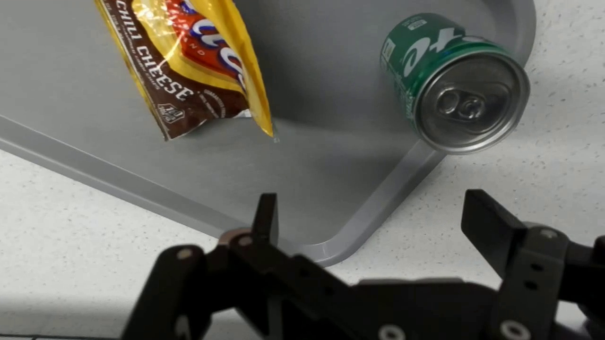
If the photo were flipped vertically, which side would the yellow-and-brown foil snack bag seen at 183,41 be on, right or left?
left

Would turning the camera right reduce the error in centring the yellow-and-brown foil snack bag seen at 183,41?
no

